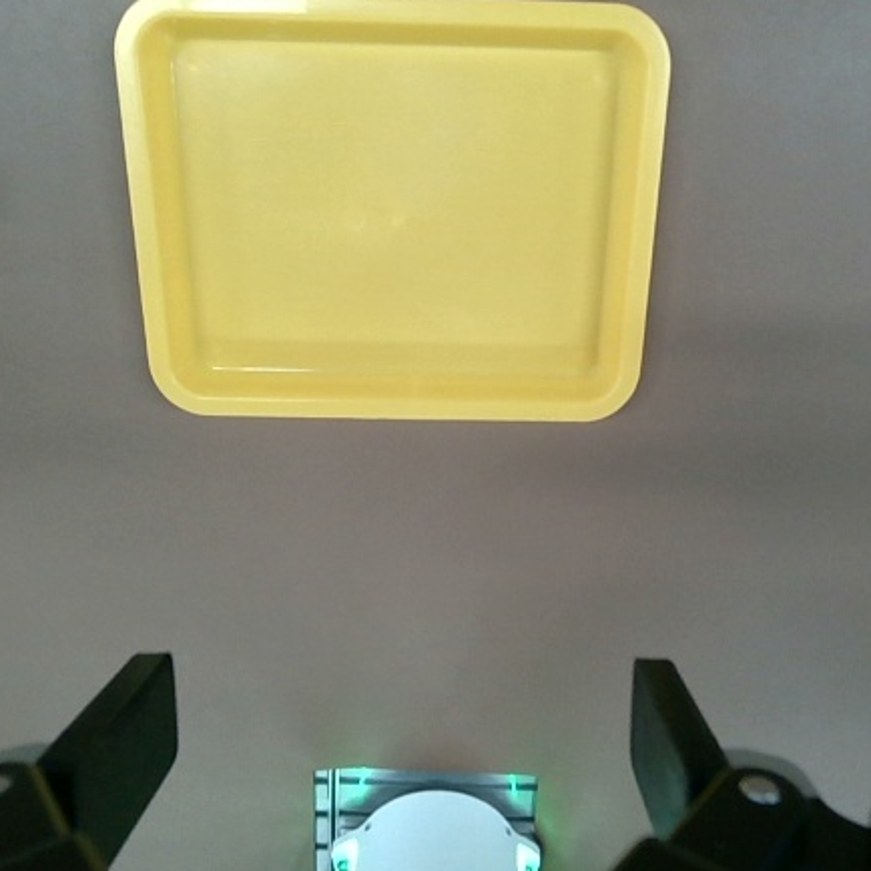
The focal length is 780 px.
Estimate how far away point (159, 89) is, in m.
0.484
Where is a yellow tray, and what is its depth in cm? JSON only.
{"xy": [394, 191], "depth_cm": 51.6}
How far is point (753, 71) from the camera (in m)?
0.494
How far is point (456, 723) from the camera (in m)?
0.663
